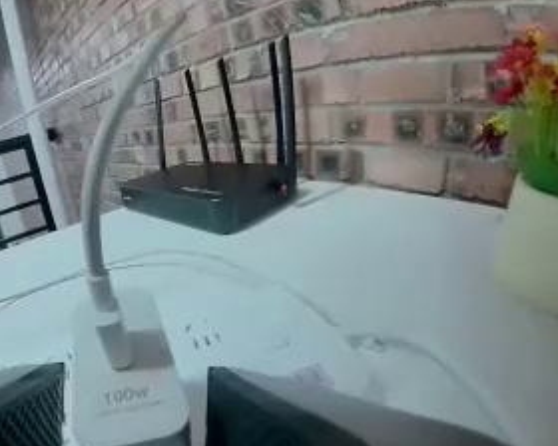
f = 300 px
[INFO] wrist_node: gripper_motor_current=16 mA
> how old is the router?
Can't tell from the photo.
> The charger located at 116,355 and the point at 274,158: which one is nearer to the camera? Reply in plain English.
Between the point at 274,158 and the charger located at 116,355, the nearer to the camera turns out to be the charger located at 116,355.
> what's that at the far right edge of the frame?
It's a pale pot with red and yellow flowers in it.
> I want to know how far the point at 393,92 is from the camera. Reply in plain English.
In camera coordinates, the point at 393,92 has a depth of 411 mm.
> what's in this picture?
A white table against a brick wall, with a black router with antennas, a white 100W charger with a cable plugged in, a power strip and a pot of flowers, plus dark gripper fingers at the bottom edge.
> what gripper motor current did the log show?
16 mA
